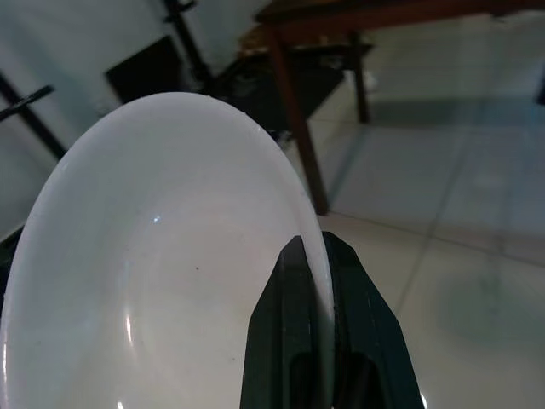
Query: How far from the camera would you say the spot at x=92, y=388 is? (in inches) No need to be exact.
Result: 5 inches
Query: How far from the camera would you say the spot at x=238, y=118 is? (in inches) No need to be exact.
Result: 4 inches
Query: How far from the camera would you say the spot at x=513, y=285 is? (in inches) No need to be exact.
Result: 33 inches
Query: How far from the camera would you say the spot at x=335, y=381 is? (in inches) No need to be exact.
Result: 3 inches
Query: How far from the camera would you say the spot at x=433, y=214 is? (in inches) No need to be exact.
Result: 41 inches
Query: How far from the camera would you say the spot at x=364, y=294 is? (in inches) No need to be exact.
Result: 3 inches
